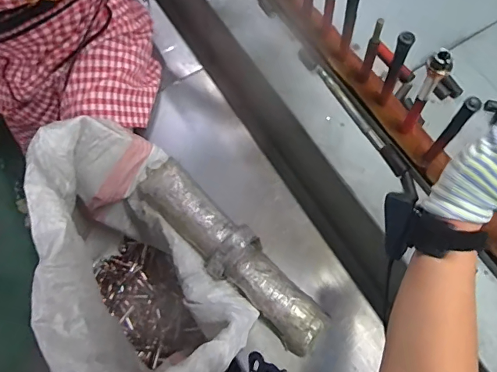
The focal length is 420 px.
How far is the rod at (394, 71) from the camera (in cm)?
59.1
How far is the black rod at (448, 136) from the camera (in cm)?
54.9
